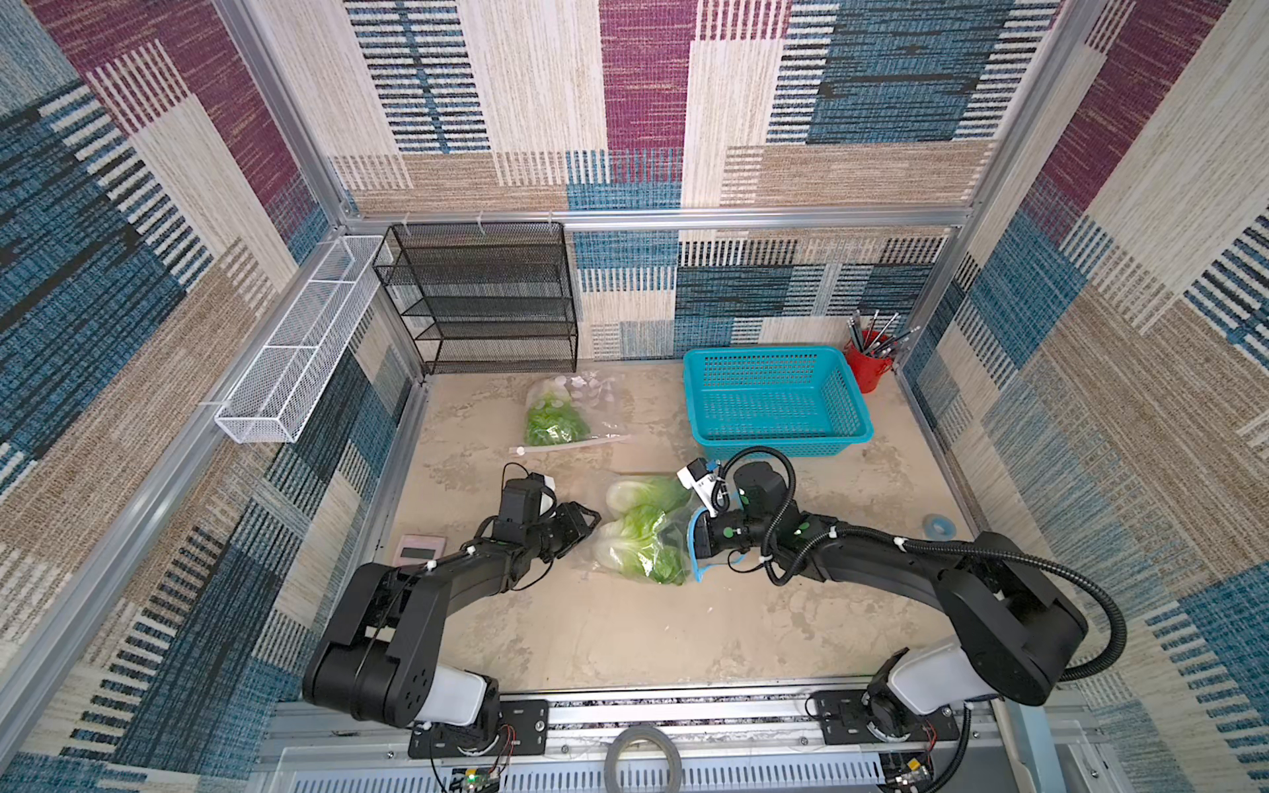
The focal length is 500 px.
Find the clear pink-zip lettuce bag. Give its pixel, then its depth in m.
(570, 408), 1.046 m
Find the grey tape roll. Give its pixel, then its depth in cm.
(635, 734), 71.9 cm
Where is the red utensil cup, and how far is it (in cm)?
(870, 366), 109.6 cm
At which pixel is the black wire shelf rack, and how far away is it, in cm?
(482, 298), 112.2 cm
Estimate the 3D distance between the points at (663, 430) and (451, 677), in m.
0.652
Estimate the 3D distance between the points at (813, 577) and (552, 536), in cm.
39.7
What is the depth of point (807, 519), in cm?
69.3
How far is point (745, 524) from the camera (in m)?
0.745
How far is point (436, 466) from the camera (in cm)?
105.5
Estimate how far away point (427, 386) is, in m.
1.225
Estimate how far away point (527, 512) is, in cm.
75.1
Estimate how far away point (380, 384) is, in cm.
110.2
